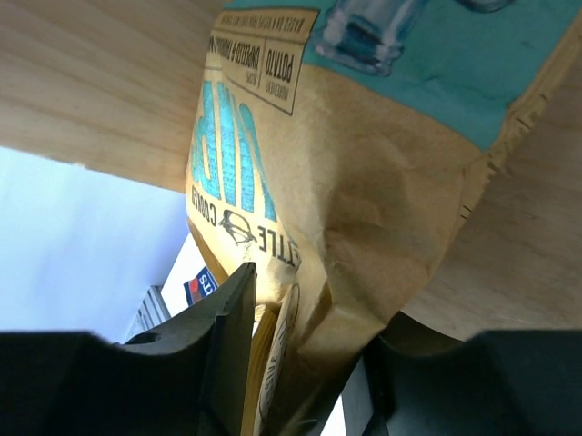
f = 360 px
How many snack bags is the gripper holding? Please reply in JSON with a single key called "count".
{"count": 1}
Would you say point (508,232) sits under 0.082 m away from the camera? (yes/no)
No.
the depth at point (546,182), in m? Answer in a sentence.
The depth of point (546,182) is 0.130 m.
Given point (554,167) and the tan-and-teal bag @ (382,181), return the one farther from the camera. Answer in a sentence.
Comparing the tan-and-teal bag @ (382,181) and point (554,167), the more distant object is point (554,167).
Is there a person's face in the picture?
No, there isn't.
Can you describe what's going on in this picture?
A black gripper is pinching a crinkled brown and teal snack bag with printing that includes the words "POTATO" and "COOKED". Behind it is a light wood-grain surface, with a pale bluish-white area to the left. Part of a dark blue label with white lettering shows near the bottom.
